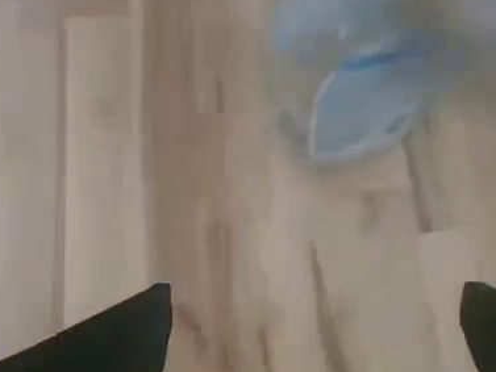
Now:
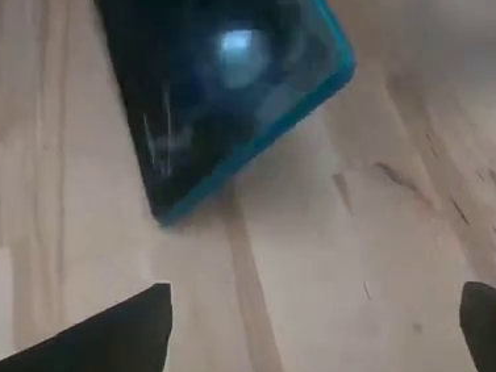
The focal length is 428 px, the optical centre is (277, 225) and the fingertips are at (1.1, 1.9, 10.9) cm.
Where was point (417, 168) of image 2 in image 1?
[206, 313]
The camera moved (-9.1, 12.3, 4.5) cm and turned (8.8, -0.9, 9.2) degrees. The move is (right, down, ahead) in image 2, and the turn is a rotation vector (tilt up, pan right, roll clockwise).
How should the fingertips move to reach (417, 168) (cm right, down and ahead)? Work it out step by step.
In image 1: (206, 313)
Lens distortion: small
Corrected for the turn = (206, 313) rotated by (-8.8, 0.9, -9.2) degrees = (231, 394)
Shift in y = 394 − 168 = 226 px
Pixels from centre = 394 − 225 = 169 px
Depth = (focal length × move down − pixels from centre × move ahead) ÷ shift = (428 × 12.3 − 169 × 4.5) ÷ 226 = (5264.4 − 760.5) ÷ 226 = 4503.9 ÷ 226 = 19.9 cm
Right of the camera = (x − centre x) × depth ÷ focal length = (417 − 277) × 19.9 ÷ 428 = 6.5 cm
Down from the camera = (y − centre y) × depth ÷ focal length = (168 − 225) × 19.9 ÷ 428 = -2.7 cm
Offset = (right, down, depth) − fingertips = (6.5, -2.7, 19.9) − (1.1, 1.9, 10.9) = (5.4, -4.6, 9.0) cm
Between the fingers? no
